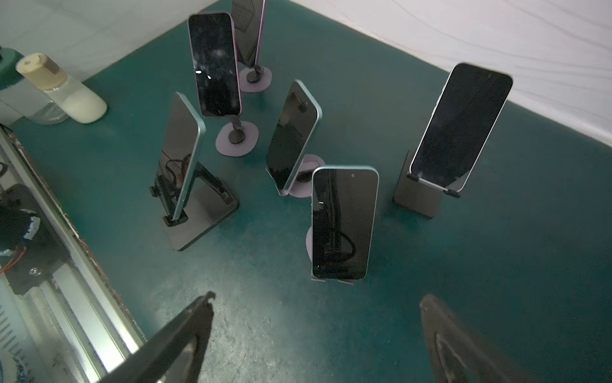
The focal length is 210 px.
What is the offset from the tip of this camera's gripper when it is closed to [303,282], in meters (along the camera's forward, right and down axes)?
(0.220, -0.019, 0.084)

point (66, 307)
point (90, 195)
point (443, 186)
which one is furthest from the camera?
point (90, 195)

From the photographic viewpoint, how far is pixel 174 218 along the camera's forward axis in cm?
28.4

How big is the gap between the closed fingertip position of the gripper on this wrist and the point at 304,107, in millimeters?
227

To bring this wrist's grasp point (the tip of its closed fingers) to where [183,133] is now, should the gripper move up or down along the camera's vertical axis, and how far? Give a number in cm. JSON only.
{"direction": "up", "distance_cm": 10.5}

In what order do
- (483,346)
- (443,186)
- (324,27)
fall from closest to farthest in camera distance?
(483,346)
(443,186)
(324,27)

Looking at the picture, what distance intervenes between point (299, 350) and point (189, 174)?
0.249 metres

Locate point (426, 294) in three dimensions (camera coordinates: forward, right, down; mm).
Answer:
(303, 153, 146)

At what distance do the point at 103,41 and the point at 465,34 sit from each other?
0.855 metres

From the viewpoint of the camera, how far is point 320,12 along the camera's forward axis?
0.623m

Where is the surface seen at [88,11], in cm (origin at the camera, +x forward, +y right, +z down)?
(49.8, -53.3, -37.5)

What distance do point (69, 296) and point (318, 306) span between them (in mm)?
365

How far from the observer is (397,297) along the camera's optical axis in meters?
0.303

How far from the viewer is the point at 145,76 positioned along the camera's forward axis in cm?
52.0

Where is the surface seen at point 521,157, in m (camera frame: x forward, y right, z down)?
(0.396, 0.376, -0.045)

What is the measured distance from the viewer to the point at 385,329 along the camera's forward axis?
0.287 metres

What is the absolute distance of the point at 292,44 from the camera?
0.561m

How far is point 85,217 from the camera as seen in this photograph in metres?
0.367

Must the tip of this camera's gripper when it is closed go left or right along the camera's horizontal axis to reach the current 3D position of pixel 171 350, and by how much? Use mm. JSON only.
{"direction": "left", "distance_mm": 47}

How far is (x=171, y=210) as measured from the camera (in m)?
0.283

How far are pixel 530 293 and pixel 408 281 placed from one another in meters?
0.167

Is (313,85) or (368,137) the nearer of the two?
(368,137)

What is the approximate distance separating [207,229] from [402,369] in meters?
0.330

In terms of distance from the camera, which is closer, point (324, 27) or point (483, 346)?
point (483, 346)

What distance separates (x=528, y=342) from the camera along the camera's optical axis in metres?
0.276

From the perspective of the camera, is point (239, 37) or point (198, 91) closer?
point (198, 91)

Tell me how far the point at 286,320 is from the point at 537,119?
0.589 meters
